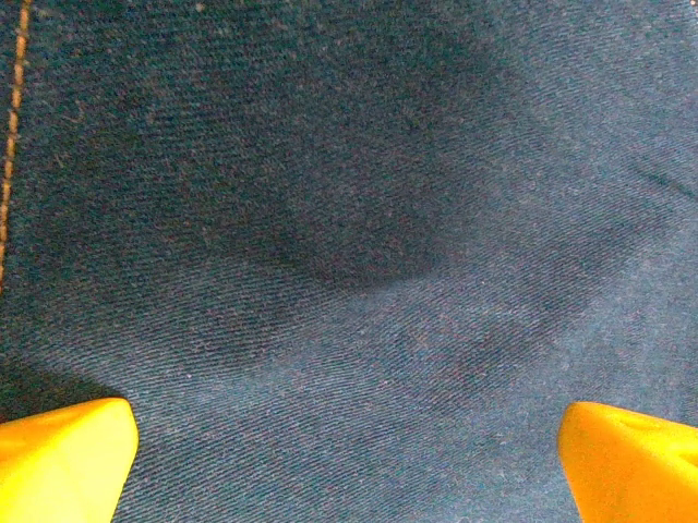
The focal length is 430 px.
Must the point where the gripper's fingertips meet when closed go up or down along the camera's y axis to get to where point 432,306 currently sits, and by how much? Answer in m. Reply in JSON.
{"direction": "up", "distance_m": 0.022}

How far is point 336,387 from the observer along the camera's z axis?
0.12 meters

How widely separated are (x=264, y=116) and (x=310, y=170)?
0.050ft

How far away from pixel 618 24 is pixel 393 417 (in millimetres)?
136

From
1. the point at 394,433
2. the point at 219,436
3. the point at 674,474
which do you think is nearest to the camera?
the point at 674,474

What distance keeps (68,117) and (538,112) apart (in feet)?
0.38

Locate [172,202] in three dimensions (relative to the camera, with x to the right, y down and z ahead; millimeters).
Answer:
(-34, -13, 87)

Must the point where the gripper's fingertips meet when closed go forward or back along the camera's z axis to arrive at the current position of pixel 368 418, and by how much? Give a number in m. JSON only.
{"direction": "forward", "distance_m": 0.028}

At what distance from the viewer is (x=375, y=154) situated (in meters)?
0.10

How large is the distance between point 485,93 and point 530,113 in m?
0.02

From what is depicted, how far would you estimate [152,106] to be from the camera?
81 mm

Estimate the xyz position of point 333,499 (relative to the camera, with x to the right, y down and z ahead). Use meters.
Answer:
(-0.002, 0.067, 0.122)

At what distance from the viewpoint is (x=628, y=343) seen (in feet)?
0.56

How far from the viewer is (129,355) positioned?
0.290 ft

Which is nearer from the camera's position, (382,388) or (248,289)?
(248,289)

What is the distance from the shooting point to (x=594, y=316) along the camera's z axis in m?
0.15

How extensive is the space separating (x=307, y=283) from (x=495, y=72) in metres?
0.07

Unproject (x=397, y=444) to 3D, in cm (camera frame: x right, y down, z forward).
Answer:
(1.7, 5.3, 12.7)

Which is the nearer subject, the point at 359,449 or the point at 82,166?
the point at 82,166

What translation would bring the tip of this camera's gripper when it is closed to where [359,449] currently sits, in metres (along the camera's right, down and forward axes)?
(0.004, 0.019, 0.029)

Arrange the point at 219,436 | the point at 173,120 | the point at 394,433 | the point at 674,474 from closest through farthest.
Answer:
the point at 674,474 → the point at 173,120 → the point at 219,436 → the point at 394,433

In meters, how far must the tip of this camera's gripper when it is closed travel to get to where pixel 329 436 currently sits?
0.03

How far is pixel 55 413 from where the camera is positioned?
82 mm

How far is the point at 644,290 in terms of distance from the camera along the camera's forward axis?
0.536 ft

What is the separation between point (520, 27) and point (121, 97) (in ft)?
0.33

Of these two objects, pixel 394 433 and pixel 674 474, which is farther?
pixel 394 433

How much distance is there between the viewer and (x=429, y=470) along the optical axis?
135 millimetres
